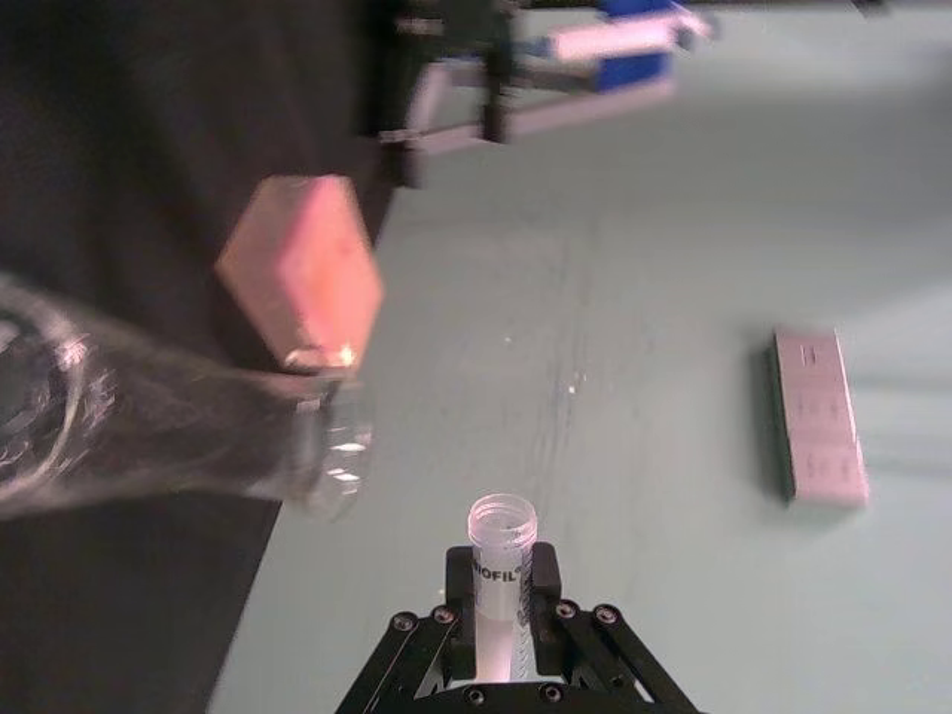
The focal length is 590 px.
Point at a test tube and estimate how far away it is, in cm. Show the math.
Position in the image: (503, 524)
Edges: (475, 588), (528, 588)
Apparent size = 528 − 475 = 53 px
Real size ≈ 1.4 cm
Distance = focal length × real size / apparent size = 590 × 1.4 / 53 = 15.6 cm
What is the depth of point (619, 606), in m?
0.698
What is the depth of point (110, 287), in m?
0.270
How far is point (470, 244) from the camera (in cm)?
103.3
